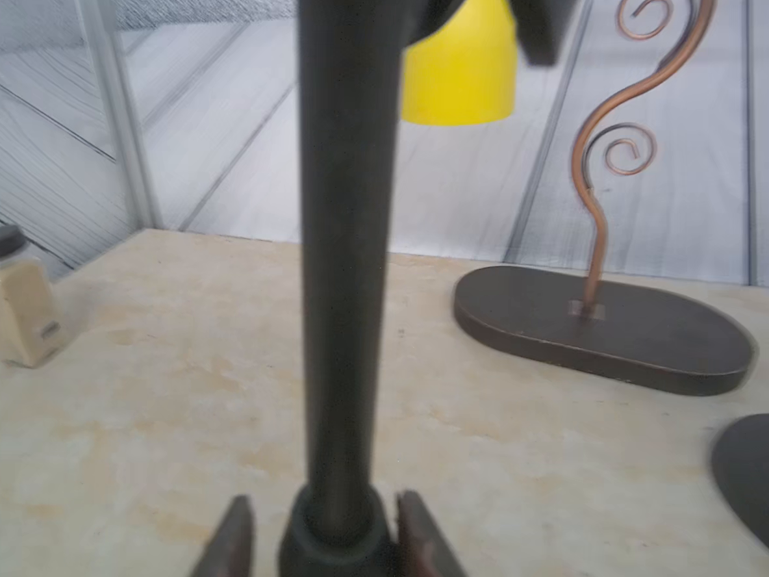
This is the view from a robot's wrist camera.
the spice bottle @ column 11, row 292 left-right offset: 0.25 m to the left
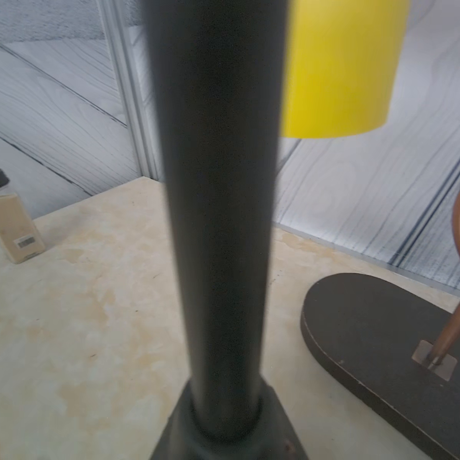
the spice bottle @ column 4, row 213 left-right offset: 0.28 m to the left
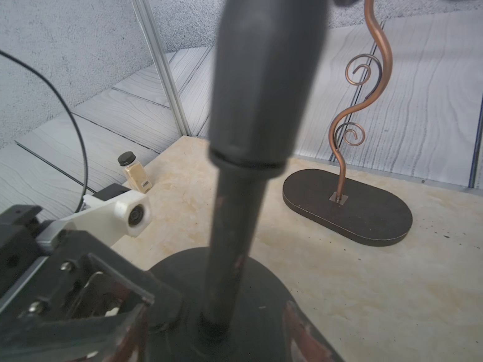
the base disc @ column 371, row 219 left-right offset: 0.26 m to the right
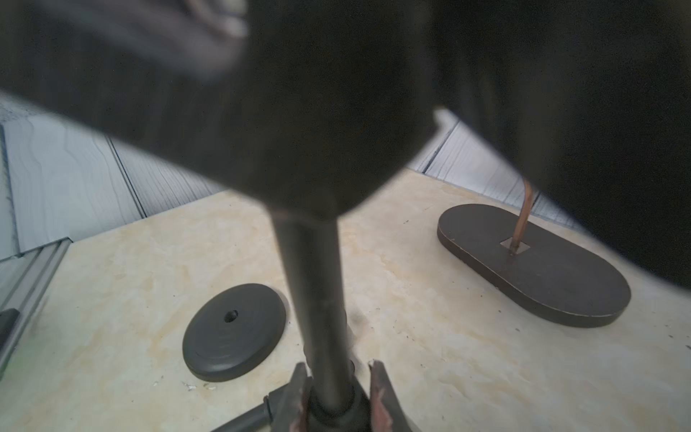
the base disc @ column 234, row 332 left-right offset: 0.12 m to the left
